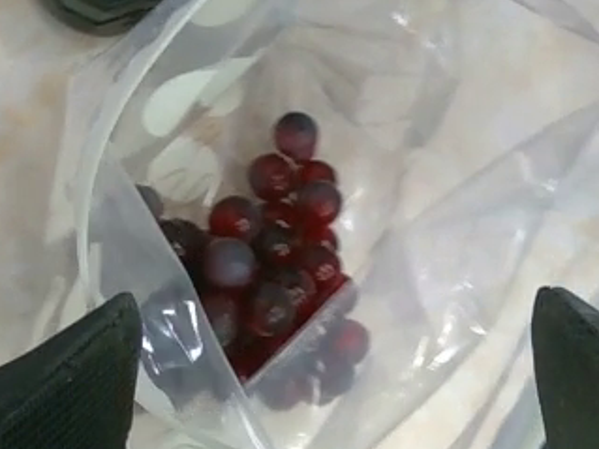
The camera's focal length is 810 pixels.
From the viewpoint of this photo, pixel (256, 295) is 12.6in away.
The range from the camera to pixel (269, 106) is 14.8in.
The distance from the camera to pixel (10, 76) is 13.2in.
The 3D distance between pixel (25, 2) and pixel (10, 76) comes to 1.3in.
